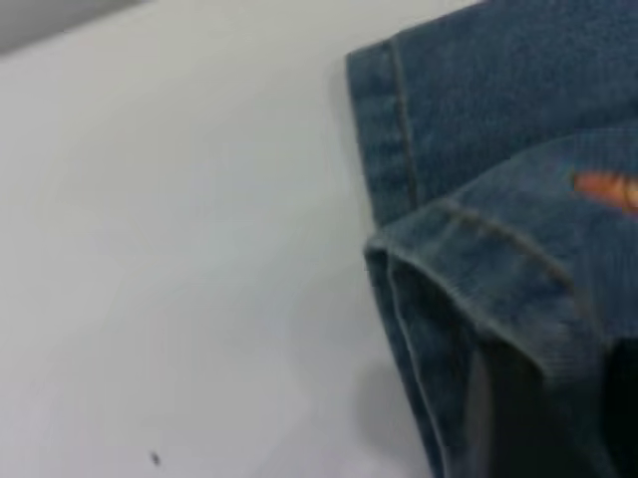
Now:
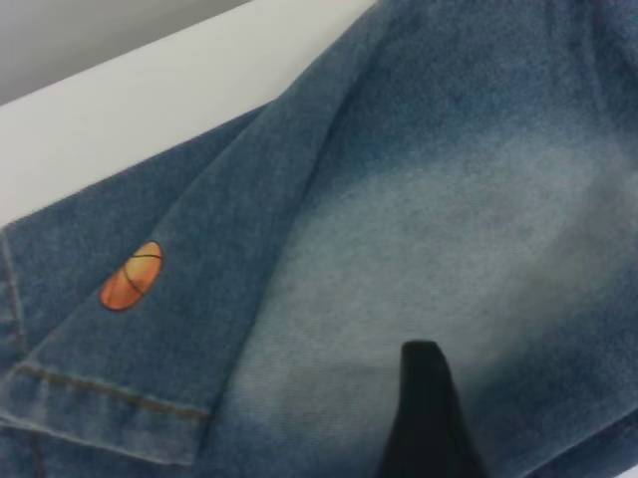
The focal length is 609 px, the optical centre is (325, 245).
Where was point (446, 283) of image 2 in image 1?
out of view
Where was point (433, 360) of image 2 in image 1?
on the gripper
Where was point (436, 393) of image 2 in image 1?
on the gripper
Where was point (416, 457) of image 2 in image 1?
on the gripper
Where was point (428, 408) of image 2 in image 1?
on the gripper
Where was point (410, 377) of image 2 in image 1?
on the gripper
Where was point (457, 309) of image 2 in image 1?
out of view
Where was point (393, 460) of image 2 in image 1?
on the gripper
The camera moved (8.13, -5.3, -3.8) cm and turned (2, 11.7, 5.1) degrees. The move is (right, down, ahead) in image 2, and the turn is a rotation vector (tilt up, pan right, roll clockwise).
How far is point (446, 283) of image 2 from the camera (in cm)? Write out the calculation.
Match in image 1: out of view, so can't triangulate
Depth by eye ≈ 19.3 cm
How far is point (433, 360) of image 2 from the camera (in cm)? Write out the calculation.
Match in image 1: it moves with the camera, so can't triangulate
Depth by eye ≈ 11.5 cm
